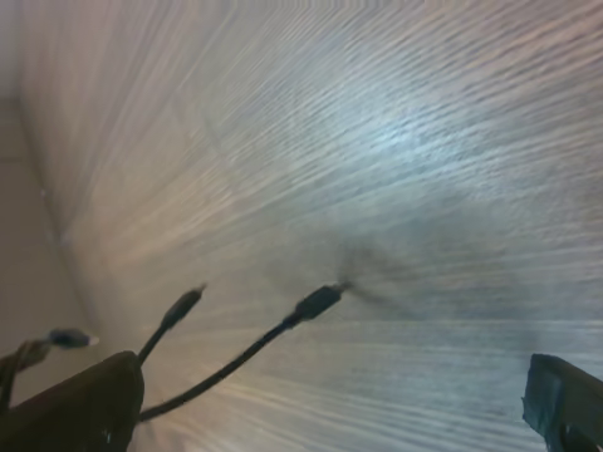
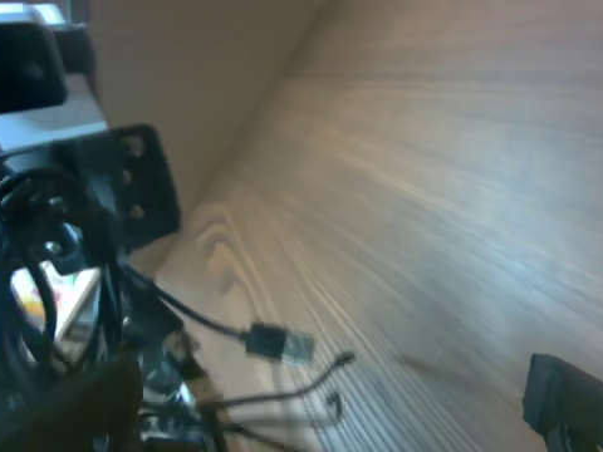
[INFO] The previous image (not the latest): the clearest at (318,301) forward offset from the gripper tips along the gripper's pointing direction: 124 millimeters
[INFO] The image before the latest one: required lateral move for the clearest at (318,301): Left
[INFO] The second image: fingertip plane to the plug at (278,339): 67 millimeters
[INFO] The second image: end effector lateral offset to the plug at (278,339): 27 millimeters to the left
